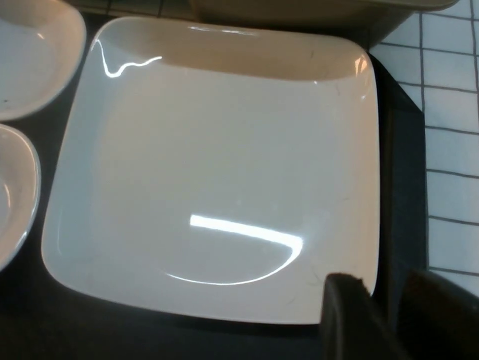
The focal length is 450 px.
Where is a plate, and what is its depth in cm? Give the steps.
Location: (213, 203)
Edges: (59, 155), (379, 188)
Span in the image = √((379 − 59)² + (188 − 155)²) = 322 px
Real span ≈ 24.8 cm
Depth = focal length × real span ÷ span in the image = 450 × 24.8 ÷ 322 = 34.7 cm
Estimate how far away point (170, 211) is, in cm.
34.8
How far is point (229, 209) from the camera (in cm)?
35.0
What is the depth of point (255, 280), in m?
0.330
